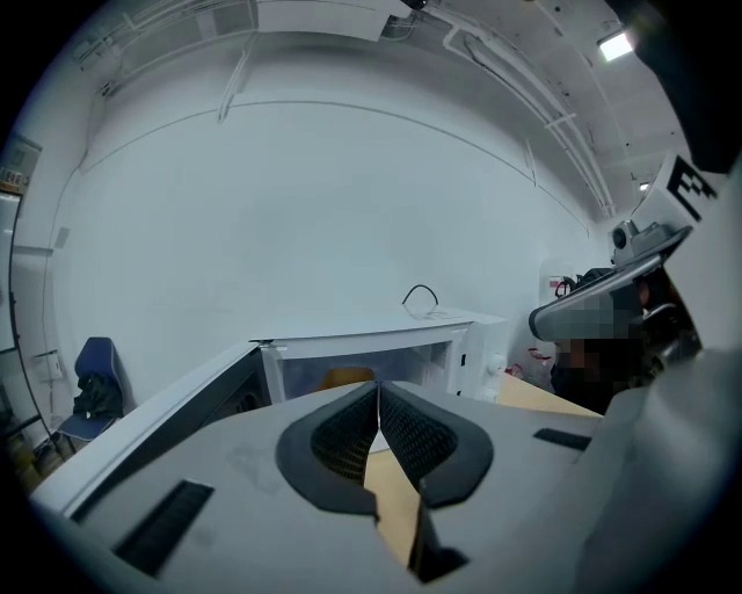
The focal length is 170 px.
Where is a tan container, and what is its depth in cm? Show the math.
Location: (344, 377)
Endpoints: (323, 380), (372, 370)
Span in the image = √((372 − 323)² + (380 − 370)²) = 50 px
Physical span ≈ 12.1 cm
Depth = focal length × physical span ÷ span in the image = 170 × 12.1 ÷ 50 = 41.1 cm
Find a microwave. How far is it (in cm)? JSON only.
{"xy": [382, 340], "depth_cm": 23.6}
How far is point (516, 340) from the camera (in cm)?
116.1
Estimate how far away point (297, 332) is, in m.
0.214
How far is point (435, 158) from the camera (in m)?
0.857
